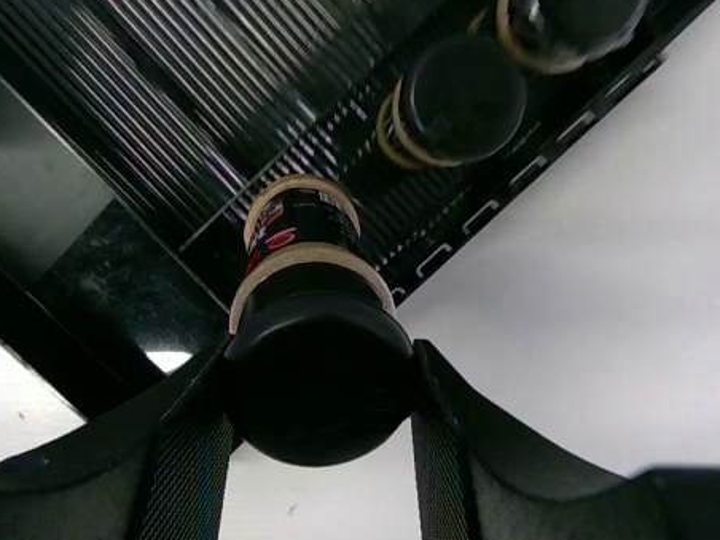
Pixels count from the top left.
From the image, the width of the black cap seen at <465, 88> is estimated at 3.9 centimetres.
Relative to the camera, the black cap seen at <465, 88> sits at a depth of 19.5 centimetres.
